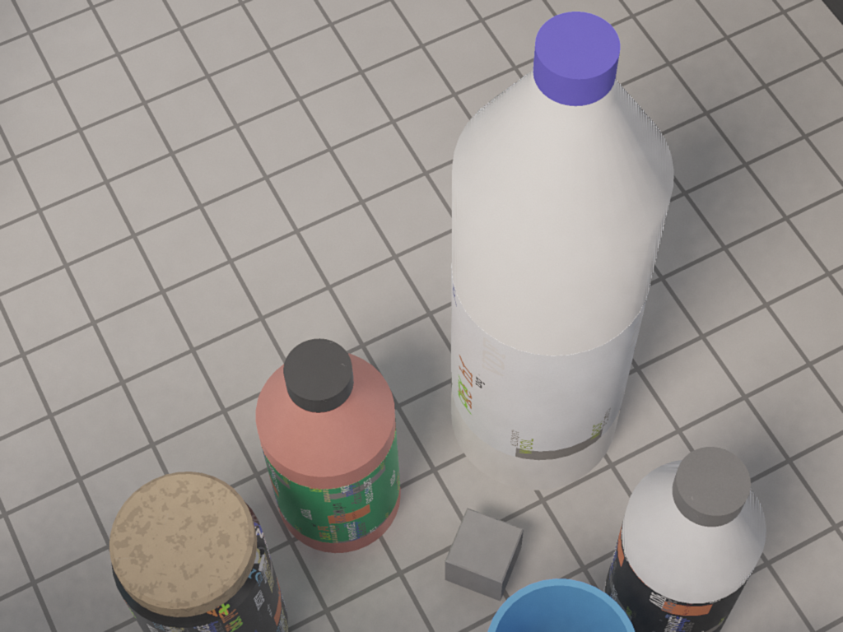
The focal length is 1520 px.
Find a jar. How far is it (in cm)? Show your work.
Location: (194, 559)
Endpoints: (109, 551), (268, 551)
Span in pixels = 268 - 109 = 159 px
True span ~ 6.7 cm
Depth = focal length * true span / span in pixels = 1520 * 6.7 / 159 = 64.1 cm
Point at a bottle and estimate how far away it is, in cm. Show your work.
Location: (330, 447)
Endpoints: (263, 450), (396, 440)
Span in pixels = sqrt((396 - 263)**2 + (450 - 440)**2) = 133 px
True span ~ 6.2 cm
Depth = focal length * true span / span in pixels = 1520 * 6.2 / 133 = 70.9 cm
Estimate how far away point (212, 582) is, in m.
0.627
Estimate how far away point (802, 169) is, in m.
0.881
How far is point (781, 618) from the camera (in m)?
0.755
